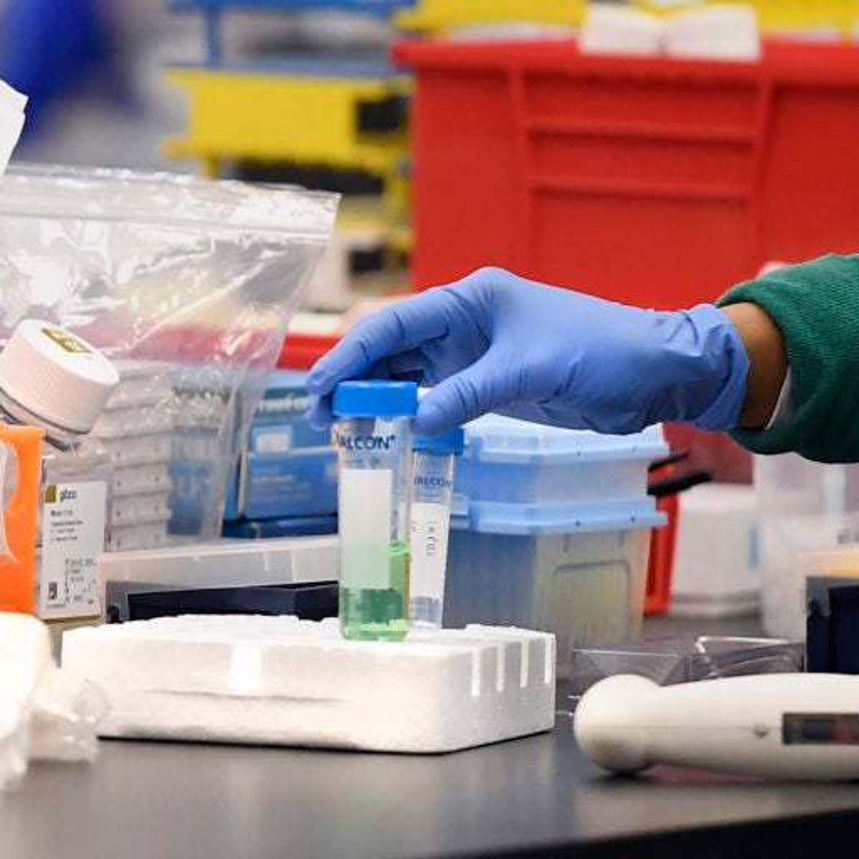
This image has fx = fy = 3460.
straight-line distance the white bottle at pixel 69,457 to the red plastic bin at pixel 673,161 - 0.68 meters.
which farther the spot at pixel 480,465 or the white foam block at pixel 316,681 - The spot at pixel 480,465.
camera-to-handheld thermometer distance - 1.26 meters.
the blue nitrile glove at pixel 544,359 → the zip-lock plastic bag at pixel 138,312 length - 0.25 meters.
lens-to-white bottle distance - 1.47 meters.
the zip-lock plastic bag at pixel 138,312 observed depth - 1.57 meters.
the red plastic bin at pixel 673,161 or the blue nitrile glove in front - The blue nitrile glove.
